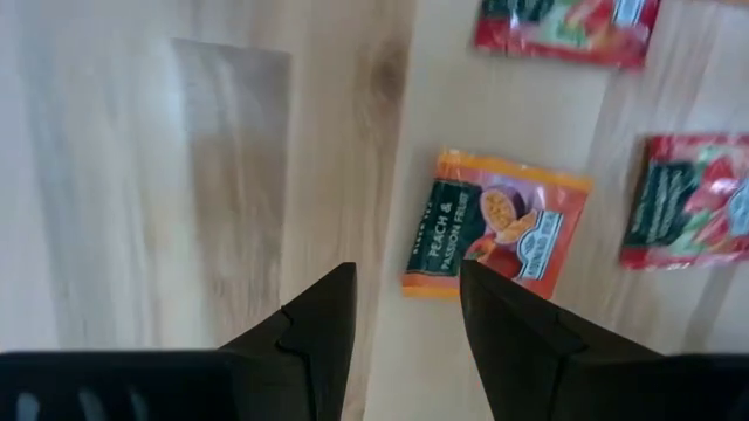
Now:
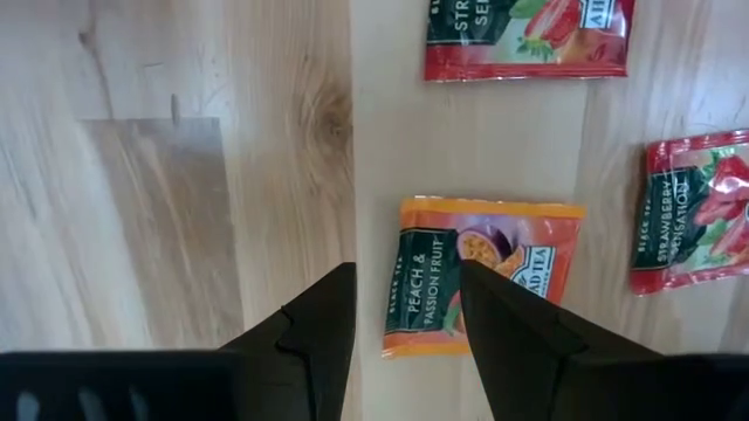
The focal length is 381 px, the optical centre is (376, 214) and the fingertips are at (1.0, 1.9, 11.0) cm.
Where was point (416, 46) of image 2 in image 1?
[472, 15]
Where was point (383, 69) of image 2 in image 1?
[440, 32]
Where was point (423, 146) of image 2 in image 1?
[463, 106]
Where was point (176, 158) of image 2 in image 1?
[248, 85]
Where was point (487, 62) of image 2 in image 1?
[529, 40]
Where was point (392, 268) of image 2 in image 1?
[422, 212]
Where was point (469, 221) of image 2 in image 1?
[494, 180]
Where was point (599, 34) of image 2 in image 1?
[626, 32]
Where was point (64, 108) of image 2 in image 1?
[159, 24]
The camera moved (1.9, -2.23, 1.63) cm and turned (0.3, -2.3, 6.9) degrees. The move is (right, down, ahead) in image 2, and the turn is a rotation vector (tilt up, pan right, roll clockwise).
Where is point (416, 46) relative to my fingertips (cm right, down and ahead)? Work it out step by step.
In image 1: (472, 15)
Lens distortion: small
Without the rotation = (472, 15) rotated by (-0.3, 2.3, -6.9) degrees = (463, 5)
Parallax in x = 463 - 416 = 47 px
Pixels from centre = 463 - 376 = 87 px
Depth = (focal length · move right - pixels from centre · move ahead) / parallax = (381 · 1.9 - 87 · 1.63) / 47 = (723.9 - 141.81) / 47 = 582.09 / 47 = 12.4 cm
Right of the camera = (x - centre x) · depth / focal length = (416 - 376) · 12.4 / 381 = 1.3 cm
Down from the camera = (y - centre y) · depth / focal length = (46 - 214) · 12.4 / 381 = -5.5 cm
From the fingertips = (right, down, depth) - fingertips = (1.3, -5.5, 12.4) - (1.0, 1.9, 11.0) = (0.3, -7.4, 1.4) cm
Would closing now pinch that exact spot? no
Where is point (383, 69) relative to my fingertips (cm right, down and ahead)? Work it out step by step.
In image 1: (440, 32)
Lens distortion: small
Without the rotation = (440, 32) rotated by (-0.3, 2.3, -6.9) degrees = (433, 26)
Parallax in x = 433 - 383 = 50 px
Pixels from centre = 433 - 376 = 57 px
Depth = (focal length · move right - pixels from centre · move ahead) / parallax = (381 · 1.9 - 57 · 1.63) / 50 = (723.9 - 92.91) / 50 = 630.99 / 50 = 12.6 cm
Right of the camera = (x - centre x) · depth / focal length = (383 - 376) · 12.6 / 381 = 0.2 cm
Down from the camera = (y - centre y) · depth / focal length = (69 - 214) · 12.6 / 381 = -4.8 cm
From the fingertips = (right, down, depth) - fingertips = (0.2, -4.8, 12.6) - (1.0, 1.9, 11.0) = (-0.8, -6.7, 1.6) cm
Would closing now pinch that exact spot? no
